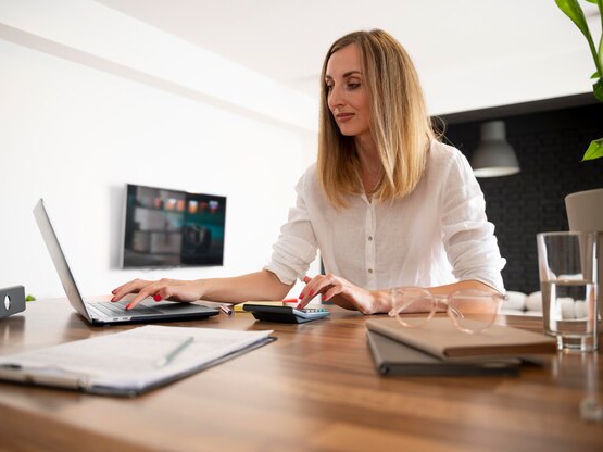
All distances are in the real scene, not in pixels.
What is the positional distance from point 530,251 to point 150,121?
450 cm

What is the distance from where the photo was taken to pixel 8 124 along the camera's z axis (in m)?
3.59

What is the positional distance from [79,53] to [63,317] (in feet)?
11.0

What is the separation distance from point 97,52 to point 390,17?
238 centimetres

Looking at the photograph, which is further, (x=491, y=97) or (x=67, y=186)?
(x=491, y=97)

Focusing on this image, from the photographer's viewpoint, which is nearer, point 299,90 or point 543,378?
point 543,378

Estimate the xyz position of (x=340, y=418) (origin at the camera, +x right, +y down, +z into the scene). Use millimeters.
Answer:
(30, 150, 409)

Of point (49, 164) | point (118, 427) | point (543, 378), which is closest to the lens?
point (118, 427)

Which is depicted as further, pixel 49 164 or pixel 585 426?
pixel 49 164

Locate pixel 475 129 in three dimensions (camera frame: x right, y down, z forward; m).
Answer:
(2.14, -1.18, 6.49)

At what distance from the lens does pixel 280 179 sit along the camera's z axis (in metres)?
6.35

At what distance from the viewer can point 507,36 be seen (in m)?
4.77

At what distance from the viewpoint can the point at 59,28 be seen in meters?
3.70

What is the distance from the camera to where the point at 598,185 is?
19.0 ft

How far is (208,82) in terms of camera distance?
498 centimetres

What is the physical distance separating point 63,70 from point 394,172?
333 cm

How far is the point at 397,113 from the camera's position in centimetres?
163

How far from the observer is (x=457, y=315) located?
795mm

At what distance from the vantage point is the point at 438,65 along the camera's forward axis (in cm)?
550

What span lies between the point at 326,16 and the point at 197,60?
1.32 meters

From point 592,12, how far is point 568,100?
3.61ft

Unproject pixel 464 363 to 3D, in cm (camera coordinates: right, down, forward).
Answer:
(17, 14, 55)

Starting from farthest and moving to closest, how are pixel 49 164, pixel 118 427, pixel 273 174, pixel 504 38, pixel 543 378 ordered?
pixel 273 174, pixel 504 38, pixel 49 164, pixel 543 378, pixel 118 427
